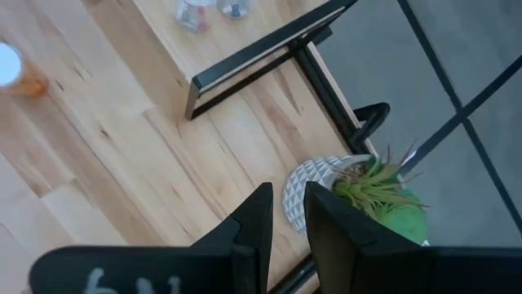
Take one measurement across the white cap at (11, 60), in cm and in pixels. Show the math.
True size ≈ 3.6 cm
Edge pixels: (11, 46), (11, 83)
Size in the image = 83 - 46 = 37 px
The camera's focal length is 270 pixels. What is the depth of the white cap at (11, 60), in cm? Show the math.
Depth = focal length × true size / size in the image = 270 × 3.6 / 37 = 26.3 cm
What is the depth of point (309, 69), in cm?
43.3
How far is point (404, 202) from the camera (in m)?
0.273
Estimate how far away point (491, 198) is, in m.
1.650
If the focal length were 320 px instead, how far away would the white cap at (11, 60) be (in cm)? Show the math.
Depth = focal length × true size / size in the image = 320 × 3.6 / 37 = 31.1 cm
